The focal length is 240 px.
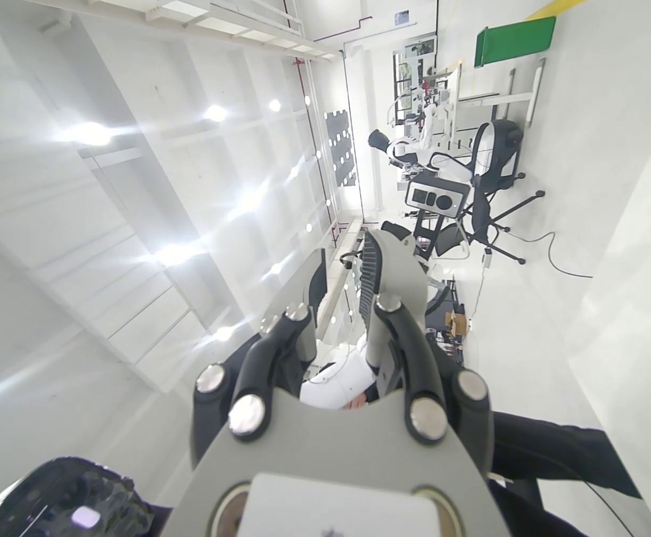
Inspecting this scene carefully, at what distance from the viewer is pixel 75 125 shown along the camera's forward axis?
15.042 ft

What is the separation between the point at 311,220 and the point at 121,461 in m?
7.266

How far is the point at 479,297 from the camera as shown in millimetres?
3765

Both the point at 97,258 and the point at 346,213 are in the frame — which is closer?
the point at 97,258

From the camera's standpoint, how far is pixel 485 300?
341.9cm

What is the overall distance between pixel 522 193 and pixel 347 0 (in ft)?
25.177

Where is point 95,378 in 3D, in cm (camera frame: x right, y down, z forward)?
(-488.6, 230.7, 564.1)

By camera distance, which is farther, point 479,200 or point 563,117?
point 479,200

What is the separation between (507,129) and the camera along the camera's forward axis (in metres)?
1.978

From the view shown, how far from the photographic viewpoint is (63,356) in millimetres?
5259

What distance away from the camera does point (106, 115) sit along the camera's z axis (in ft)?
16.100

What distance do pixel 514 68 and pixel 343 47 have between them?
6601mm

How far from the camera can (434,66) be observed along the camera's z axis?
231.38 inches

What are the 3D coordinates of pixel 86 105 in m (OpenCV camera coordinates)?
(-4.619, -3.197, 4.636)

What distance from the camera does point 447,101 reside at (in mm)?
2138

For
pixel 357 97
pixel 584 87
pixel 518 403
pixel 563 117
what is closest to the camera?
pixel 584 87

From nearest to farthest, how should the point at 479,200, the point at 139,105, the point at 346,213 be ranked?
the point at 479,200
the point at 139,105
the point at 346,213

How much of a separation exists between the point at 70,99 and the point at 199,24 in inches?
124.72

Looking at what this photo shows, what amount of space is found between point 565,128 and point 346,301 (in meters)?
6.791

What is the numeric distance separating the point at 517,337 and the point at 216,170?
670.2 cm

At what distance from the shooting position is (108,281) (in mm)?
5425

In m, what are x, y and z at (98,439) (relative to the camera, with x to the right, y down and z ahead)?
(-4.602, 3.435, 5.466)

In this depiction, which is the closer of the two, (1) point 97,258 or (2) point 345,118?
(1) point 97,258
